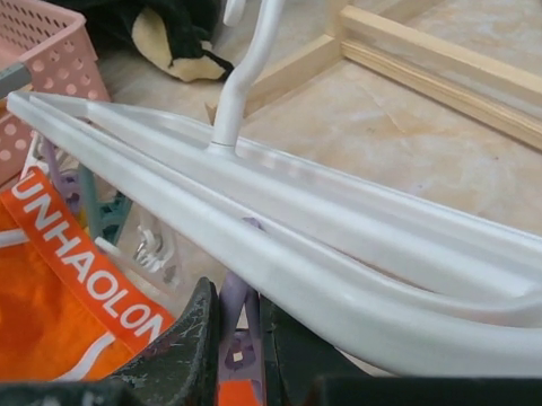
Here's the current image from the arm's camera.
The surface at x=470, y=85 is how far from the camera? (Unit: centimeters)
34.1 centimeters
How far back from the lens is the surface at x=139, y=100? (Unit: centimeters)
44.5 centimeters
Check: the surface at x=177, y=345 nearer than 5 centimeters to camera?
nope
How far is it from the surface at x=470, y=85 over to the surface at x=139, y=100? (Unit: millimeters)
278 millimeters
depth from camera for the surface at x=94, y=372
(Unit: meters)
0.257 meters
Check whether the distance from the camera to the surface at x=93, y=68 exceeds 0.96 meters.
nope
